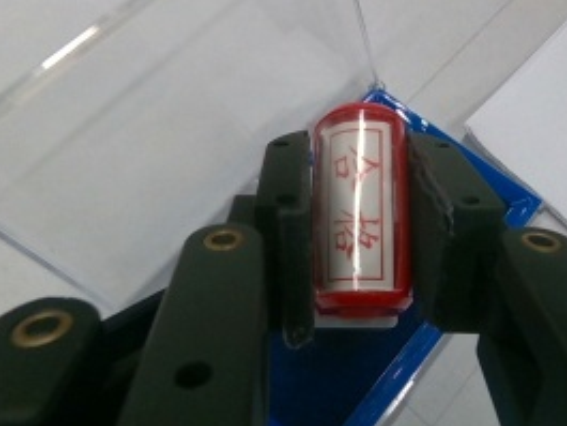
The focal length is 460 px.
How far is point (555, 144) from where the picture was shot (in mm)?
192

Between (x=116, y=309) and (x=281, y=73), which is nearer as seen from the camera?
(x=116, y=309)

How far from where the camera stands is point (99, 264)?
0.192 meters

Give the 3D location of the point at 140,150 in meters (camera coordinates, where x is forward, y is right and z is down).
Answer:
(0.199, -0.059, -0.026)

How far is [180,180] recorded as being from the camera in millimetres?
204

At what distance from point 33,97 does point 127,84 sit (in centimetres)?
4.7

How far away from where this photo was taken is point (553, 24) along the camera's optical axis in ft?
0.719

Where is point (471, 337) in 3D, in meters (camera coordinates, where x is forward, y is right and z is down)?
(0.169, 0.071, 0.047)

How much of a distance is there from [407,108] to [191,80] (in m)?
0.092

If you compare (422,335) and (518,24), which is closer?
(422,335)

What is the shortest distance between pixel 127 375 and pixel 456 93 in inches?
7.52

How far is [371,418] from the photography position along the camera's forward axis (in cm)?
14.9

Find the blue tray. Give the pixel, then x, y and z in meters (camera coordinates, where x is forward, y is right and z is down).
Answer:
(354, 399), at (0.152, 0.024, 0.062)

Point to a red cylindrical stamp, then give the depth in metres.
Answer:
(360, 210), 0.101 metres

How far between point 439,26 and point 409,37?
0.017 meters

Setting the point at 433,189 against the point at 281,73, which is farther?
the point at 281,73

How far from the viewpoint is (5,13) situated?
25.0cm

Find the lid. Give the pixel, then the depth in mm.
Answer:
(150, 140), 201 mm

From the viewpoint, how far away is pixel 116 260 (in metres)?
0.192

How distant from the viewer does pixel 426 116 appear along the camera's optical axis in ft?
0.674
